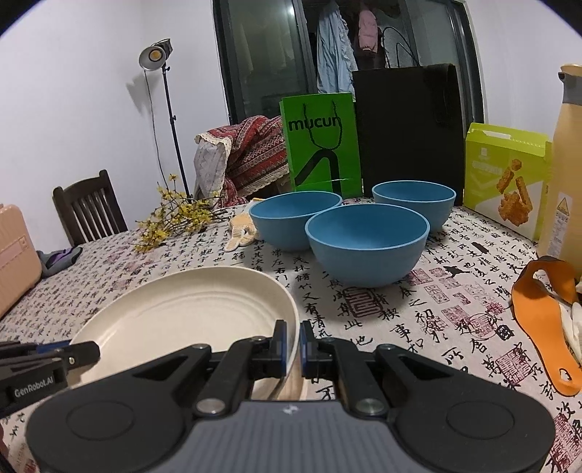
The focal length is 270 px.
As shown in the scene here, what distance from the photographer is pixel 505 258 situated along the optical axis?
0.32 m

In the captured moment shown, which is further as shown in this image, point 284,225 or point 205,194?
point 205,194

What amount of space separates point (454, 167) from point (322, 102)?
0.34 meters

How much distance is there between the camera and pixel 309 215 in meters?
0.36

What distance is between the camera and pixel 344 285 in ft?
1.09

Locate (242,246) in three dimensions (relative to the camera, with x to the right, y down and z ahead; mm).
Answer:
(-90, -30, 487)

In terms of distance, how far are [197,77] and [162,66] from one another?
32.6 cm

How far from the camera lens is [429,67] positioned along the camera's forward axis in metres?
0.42

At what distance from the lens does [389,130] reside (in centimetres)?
54.8

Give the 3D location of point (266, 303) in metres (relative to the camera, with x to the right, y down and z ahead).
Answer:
(-0.018, 0.028, 0.185)

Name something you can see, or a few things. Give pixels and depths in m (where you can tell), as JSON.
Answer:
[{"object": "orange strap", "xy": [542, 320]}, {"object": "snack box", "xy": [506, 178], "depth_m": 0.378}, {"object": "cream plate", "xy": [189, 313], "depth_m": 0.199}, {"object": "tall bottle", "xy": [566, 164]}]

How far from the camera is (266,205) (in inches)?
18.79

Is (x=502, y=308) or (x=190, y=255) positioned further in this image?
(x=190, y=255)

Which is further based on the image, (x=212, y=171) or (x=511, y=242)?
(x=212, y=171)

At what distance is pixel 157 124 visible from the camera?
1.51 meters

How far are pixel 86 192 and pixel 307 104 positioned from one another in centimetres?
103.0

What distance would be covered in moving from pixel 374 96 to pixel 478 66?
2.45 metres

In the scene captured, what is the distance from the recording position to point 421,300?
0.924 feet
